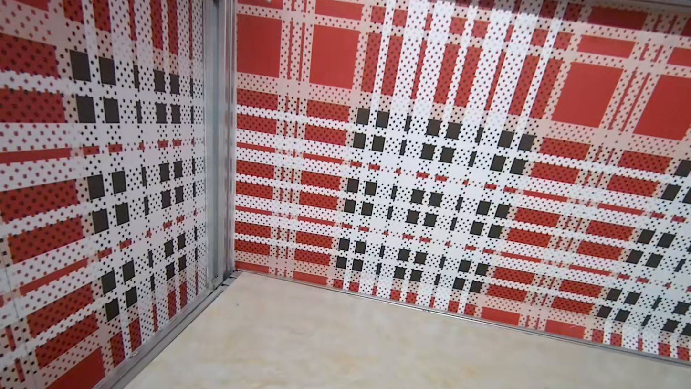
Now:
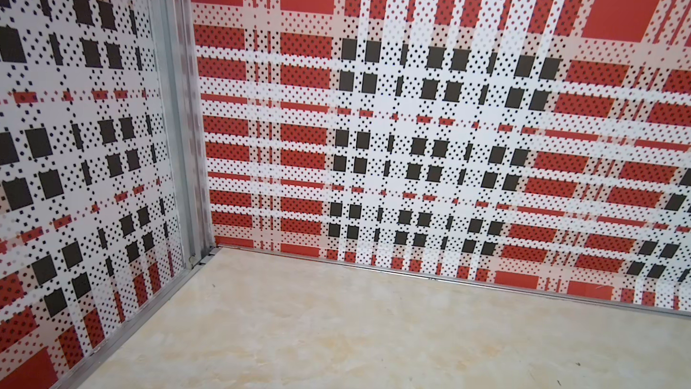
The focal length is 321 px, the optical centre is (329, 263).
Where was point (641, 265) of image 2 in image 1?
[608, 310]
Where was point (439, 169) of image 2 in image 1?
[434, 216]
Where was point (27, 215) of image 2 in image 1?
[104, 237]
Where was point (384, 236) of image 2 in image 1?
[385, 270]
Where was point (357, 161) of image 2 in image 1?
[365, 205]
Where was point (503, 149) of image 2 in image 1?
[488, 204]
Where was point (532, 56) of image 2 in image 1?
[512, 132]
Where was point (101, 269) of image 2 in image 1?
[146, 284]
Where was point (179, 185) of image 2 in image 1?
[211, 216]
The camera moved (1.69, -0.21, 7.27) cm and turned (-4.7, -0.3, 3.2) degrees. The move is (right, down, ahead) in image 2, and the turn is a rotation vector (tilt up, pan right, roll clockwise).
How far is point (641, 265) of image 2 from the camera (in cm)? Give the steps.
Match in image 1: (608, 310)
Lens distortion: small
Corrected for the turn = (608, 310) rotated by (4.7, 0.3, -3.2) degrees = (611, 268)
Parallax in x = 611 - 641 = -30 px
Pixels from centre = 611 - 329 = 282 px
Depth = (focal length · move right - pixels from centre · move ahead) / parallax = (321 · 1.69 - 282 · 7.27) / (-30) = (542.49 - 2050.14) / (-30) = -1507.65 / (-30) = 50.3 cm
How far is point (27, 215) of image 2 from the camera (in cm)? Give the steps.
Match in image 1: (104, 237)
Lens distortion: small
Corrected for the turn = (104, 237) rotated by (4.7, 0.3, -3.2) degrees = (103, 223)
Parallax in x = 103 - 27 = 76 px
Pixels from centre = 103 - 329 = -226 px
Depth = (focal length · move right - pixels from centre · move ahead) / parallax = (321 · 1.69 - (-226) · 7.27) / 76 = (542.49 - (-1643.02)) / 76 = 2185.51 / 76 = 28.8 cm
